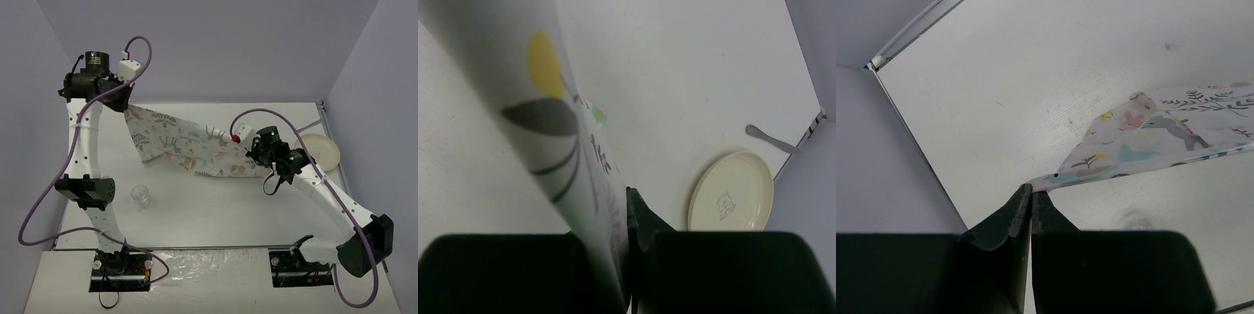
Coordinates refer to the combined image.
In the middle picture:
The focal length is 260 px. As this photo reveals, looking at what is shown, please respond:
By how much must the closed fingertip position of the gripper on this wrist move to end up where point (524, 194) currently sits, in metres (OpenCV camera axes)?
(-0.111, 0.022, 0.133)

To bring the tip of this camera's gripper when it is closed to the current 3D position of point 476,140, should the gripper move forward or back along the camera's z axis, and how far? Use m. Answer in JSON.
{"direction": "forward", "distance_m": 0.101}

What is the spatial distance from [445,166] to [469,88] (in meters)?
0.08

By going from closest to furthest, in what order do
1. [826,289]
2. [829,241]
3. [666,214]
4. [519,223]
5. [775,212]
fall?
[826,289] < [519,223] < [666,214] < [829,241] < [775,212]

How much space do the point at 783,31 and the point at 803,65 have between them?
9.4 cm

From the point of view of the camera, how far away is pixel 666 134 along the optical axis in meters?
0.36

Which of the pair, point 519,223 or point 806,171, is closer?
point 519,223

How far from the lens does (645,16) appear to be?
31.0cm

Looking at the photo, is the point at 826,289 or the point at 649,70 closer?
the point at 826,289

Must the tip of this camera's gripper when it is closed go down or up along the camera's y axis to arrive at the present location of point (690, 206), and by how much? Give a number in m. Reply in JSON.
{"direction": "down", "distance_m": 0.058}

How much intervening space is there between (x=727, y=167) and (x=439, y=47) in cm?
41.2

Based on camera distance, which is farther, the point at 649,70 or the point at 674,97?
the point at 674,97

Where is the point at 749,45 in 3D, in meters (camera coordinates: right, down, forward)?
(0.199, -0.176, 0.405)

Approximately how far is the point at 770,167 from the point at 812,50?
0.777 ft

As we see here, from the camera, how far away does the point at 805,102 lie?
1.681 ft

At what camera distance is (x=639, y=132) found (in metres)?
0.34

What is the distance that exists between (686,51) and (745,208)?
1.010ft

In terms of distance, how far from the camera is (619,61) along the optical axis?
30.5 centimetres

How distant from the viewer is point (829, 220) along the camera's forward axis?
45.8 cm

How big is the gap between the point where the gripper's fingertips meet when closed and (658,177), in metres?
0.22

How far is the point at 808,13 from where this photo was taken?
44.7 cm

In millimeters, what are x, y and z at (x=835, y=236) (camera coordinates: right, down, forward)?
(363, 139, 439)

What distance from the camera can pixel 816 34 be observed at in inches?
18.24

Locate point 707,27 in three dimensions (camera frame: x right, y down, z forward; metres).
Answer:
(0.117, -0.180, 0.359)

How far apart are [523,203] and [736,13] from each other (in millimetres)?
397

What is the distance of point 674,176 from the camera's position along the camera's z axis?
38.0 centimetres

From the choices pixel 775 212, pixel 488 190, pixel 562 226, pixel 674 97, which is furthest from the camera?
pixel 775 212
